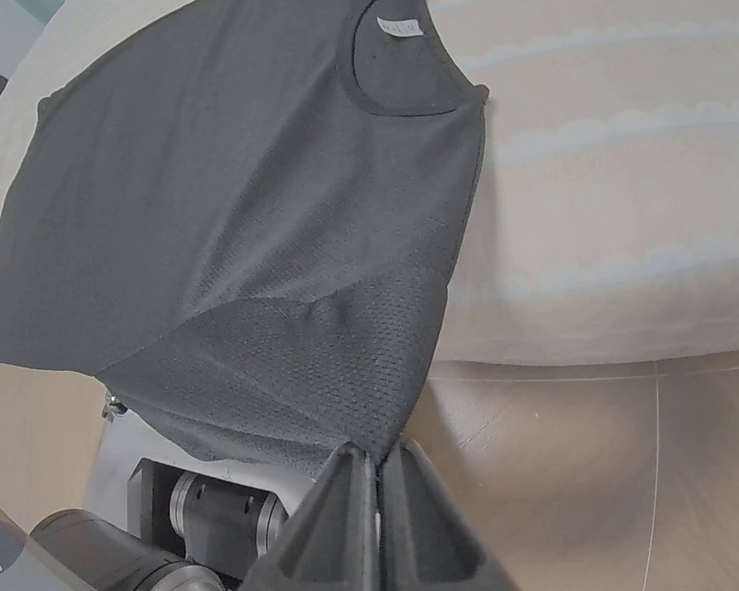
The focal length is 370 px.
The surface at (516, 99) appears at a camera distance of 0.187m.
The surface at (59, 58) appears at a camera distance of 0.512m.
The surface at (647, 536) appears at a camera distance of 0.415m.
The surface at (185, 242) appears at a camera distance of 0.231m.
